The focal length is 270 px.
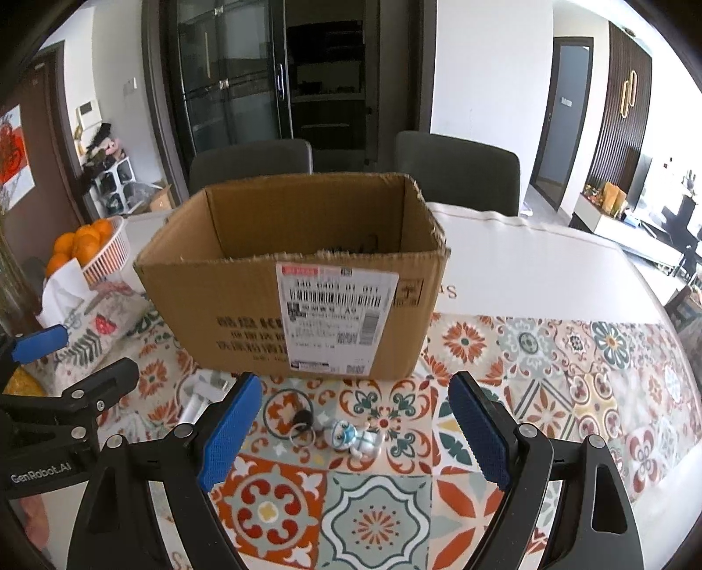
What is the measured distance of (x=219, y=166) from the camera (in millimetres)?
567

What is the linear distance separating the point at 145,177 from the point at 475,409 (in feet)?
6.848

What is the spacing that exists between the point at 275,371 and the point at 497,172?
2.344 feet

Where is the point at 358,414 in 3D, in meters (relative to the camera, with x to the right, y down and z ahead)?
(0.004, 0.107, 0.242)

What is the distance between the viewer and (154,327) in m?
0.310

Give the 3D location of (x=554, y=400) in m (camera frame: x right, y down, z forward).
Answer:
(0.229, 0.113, 0.232)

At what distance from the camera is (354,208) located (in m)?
0.279

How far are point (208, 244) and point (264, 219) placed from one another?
75mm

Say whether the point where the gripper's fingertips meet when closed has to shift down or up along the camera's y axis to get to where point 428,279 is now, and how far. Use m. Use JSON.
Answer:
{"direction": "up", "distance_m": 0.050}

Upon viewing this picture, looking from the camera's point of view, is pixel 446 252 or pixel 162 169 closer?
pixel 446 252

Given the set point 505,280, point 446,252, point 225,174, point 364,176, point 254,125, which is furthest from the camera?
point 254,125

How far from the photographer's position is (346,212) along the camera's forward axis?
283 millimetres

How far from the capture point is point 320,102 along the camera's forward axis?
2.455 metres

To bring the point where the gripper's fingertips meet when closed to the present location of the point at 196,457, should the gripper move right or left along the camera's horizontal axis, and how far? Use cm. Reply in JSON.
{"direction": "left", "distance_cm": 4.8}

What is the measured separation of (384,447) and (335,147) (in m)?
3.320

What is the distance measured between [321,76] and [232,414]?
11.525 feet

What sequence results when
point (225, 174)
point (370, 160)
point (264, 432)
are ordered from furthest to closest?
point (370, 160), point (225, 174), point (264, 432)

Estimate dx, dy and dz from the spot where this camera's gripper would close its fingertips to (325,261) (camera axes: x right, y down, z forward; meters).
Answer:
(-0.018, -0.060, 0.025)

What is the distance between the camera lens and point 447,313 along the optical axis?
1.067 feet

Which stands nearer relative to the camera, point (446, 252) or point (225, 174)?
point (446, 252)

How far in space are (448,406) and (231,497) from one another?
0.227 m

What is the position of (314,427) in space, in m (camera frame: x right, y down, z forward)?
(-0.038, 0.117, 0.231)

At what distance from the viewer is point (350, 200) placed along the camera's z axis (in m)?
0.272

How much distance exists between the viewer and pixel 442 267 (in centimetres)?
15.9

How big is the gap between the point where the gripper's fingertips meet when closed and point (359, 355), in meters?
0.097

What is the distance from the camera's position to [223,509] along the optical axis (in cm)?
16.9
